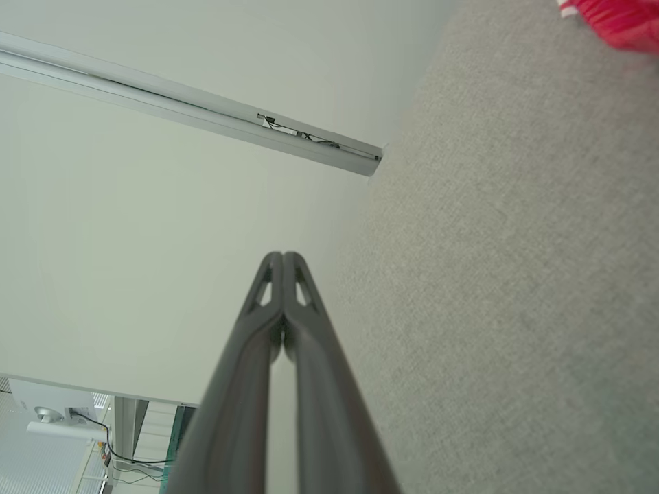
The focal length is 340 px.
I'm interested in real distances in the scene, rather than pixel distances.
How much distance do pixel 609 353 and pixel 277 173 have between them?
0.618 m

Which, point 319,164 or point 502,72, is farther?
point 319,164

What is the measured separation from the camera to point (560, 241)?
164 mm

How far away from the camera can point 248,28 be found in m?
0.536

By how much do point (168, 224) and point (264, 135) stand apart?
0.303 meters

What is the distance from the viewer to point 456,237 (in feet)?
0.748

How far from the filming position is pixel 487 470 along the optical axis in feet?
0.556

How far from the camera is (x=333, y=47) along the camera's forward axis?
569mm

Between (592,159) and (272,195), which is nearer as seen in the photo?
(592,159)

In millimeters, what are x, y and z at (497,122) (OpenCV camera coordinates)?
(104, -78, 221)

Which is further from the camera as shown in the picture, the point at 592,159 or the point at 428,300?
the point at 428,300

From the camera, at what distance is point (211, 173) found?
0.668m

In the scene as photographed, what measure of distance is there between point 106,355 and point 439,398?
1077 millimetres

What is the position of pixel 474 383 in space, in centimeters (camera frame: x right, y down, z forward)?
(7.6, 7.2, 18.8)

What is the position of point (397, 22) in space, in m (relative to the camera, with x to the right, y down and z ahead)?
(0.112, -0.370, 0.559)

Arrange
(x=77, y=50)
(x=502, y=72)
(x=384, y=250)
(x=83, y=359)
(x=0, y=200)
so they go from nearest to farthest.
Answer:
(x=502, y=72) → (x=384, y=250) → (x=77, y=50) → (x=0, y=200) → (x=83, y=359)

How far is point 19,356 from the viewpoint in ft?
3.015

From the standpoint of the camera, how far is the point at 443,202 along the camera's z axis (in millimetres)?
251

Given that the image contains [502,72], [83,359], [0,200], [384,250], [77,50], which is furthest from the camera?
[83,359]

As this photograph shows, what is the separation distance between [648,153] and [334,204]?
61.1 centimetres

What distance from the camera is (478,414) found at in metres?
0.181

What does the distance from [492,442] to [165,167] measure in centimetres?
68.5
